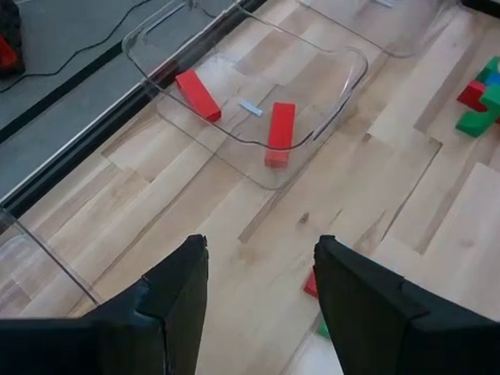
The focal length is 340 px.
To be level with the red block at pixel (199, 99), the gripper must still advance 379 mm.
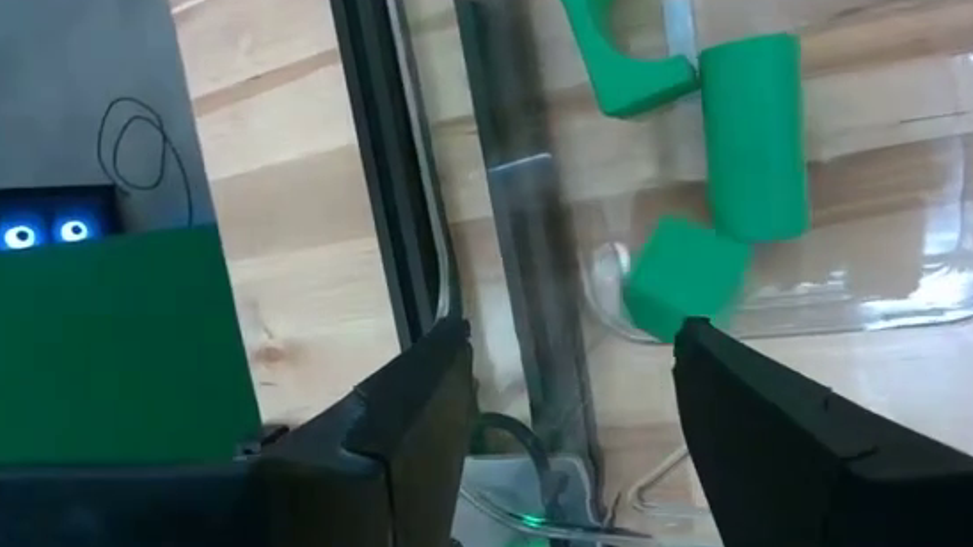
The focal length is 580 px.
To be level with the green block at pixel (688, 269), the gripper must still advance 81 mm.
